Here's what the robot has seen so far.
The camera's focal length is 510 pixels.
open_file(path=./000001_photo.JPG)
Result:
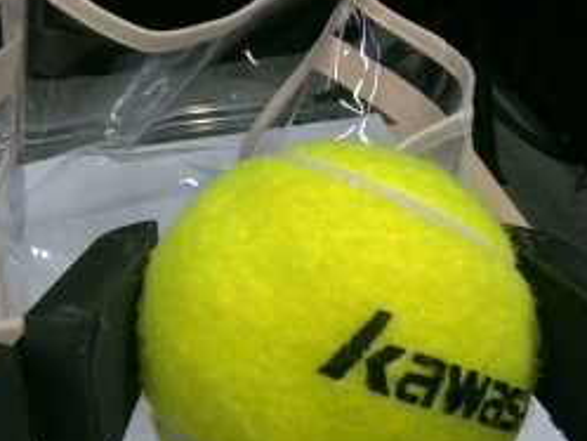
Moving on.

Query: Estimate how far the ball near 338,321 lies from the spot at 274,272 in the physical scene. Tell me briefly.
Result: 0.010 m
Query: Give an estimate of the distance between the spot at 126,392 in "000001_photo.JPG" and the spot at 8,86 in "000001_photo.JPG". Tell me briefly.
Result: About 0.226 m, straight-line.
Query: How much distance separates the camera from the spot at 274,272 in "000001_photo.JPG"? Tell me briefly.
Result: The spot at 274,272 in "000001_photo.JPG" sits about 0.067 m away.
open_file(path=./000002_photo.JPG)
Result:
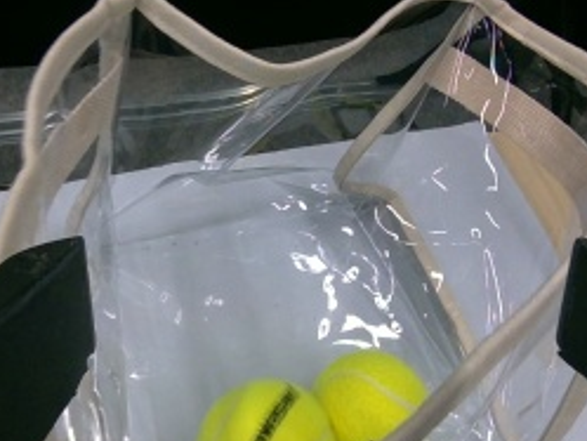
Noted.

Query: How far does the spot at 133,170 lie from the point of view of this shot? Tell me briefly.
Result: The depth is 0.384 m.
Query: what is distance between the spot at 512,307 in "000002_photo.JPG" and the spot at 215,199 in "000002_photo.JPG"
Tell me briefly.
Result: The distance is about 0.226 m.
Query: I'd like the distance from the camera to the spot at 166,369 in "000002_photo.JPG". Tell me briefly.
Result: About 0.312 m from the camera.
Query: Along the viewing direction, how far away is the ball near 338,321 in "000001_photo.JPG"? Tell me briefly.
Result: Around 0.065 m.
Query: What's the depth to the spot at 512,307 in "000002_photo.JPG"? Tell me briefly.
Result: Approximately 0.363 m.
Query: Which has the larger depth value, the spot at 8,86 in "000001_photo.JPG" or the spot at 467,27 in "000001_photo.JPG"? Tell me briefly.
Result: The spot at 467,27 in "000001_photo.JPG" is the farther one.
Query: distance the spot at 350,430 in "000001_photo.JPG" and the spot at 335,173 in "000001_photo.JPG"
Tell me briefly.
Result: 0.035 m or so.
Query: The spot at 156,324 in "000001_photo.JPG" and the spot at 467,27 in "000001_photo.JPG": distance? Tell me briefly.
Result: Just about 1.473 m.
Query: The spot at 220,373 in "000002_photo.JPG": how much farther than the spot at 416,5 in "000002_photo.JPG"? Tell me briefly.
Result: 0.046 m more distance.
